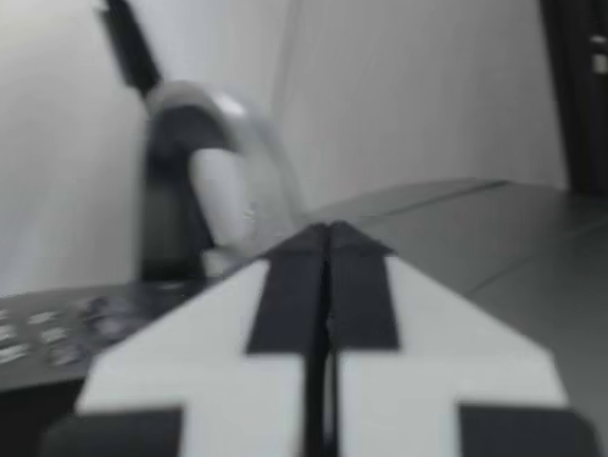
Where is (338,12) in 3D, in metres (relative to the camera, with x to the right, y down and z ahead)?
(0.026, -0.167, 0.605)

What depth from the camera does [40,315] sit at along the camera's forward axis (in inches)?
8.93

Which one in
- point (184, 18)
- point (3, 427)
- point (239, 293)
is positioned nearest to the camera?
point (239, 293)

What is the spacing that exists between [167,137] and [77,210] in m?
0.675

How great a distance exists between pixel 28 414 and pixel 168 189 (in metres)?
0.107

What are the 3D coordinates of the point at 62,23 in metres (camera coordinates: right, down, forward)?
(-0.254, -0.215, 0.826)

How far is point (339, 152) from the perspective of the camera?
637 millimetres

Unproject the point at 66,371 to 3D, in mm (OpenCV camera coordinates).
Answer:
(-56, 34, 184)

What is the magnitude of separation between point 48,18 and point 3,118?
11.8 cm

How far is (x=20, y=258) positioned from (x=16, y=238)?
26 millimetres

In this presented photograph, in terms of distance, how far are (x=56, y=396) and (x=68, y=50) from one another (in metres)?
0.721

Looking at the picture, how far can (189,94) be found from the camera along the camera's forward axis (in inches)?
8.84

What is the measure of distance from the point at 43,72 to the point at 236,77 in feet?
0.866

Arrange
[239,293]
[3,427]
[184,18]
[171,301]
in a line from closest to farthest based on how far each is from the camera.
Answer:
[239,293], [3,427], [171,301], [184,18]

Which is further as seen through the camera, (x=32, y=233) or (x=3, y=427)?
(x=32, y=233)

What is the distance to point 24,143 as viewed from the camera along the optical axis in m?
0.858

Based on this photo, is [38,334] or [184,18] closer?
[38,334]

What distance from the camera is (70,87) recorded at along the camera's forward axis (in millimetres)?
844

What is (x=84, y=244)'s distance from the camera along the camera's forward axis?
90.8 cm

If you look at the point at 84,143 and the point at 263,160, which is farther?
the point at 84,143

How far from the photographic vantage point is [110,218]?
90.1 centimetres

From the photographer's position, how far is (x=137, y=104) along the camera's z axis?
33.88 inches

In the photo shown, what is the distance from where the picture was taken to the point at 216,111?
205 mm
